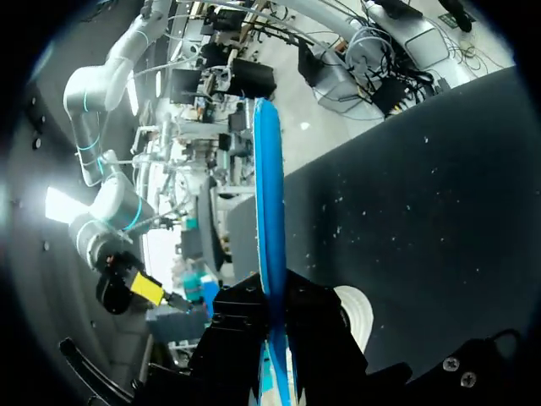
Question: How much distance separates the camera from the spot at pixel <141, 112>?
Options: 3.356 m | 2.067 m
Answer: 3.356 m

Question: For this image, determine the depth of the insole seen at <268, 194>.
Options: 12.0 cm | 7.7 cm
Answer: 7.7 cm

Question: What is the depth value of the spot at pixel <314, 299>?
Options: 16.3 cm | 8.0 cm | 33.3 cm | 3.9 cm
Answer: 8.0 cm

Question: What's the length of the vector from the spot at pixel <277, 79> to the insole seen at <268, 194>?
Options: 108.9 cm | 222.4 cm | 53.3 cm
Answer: 222.4 cm

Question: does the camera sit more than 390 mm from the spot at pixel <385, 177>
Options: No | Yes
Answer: No

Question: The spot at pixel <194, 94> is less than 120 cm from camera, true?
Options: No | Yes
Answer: No

